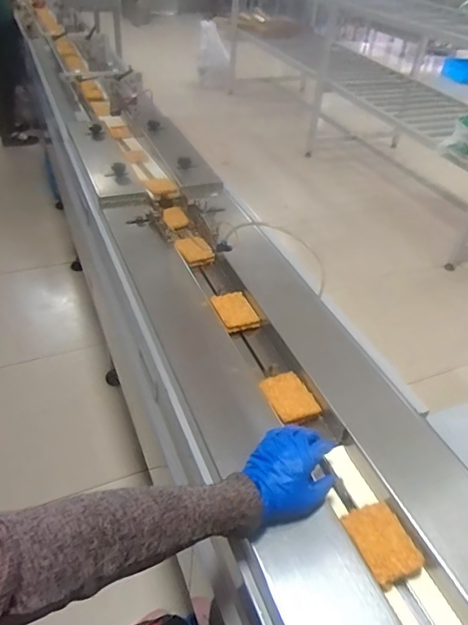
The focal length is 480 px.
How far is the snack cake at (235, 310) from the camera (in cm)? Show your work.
Edge pixels: (210, 298), (260, 326)
Real size: about 11.1 cm
Size in pixels = sqrt((260 - 210)^2 + (326 - 298)^2) = 57 px
Depth = focal length * real size / size in pixels = 480 * 11.1 / 57 = 93.5 cm
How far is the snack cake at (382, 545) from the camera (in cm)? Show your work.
Edge pixels: (362, 506), (407, 579)
Real size: about 10.7 cm
Size in pixels = sqrt((407 - 362)^2 + (579 - 506)^2) = 86 px
Depth = focal length * real size / size in pixels = 480 * 10.7 / 86 = 59.7 cm
